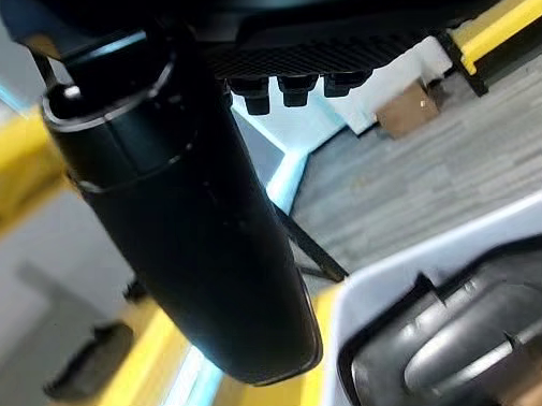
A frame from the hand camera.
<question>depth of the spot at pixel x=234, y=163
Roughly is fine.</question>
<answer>Looks like 58 millimetres.</answer>
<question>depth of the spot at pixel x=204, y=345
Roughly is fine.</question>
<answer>Looks like 73 millimetres.</answer>
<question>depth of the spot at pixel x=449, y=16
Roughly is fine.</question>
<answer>Looks like 49 millimetres.</answer>
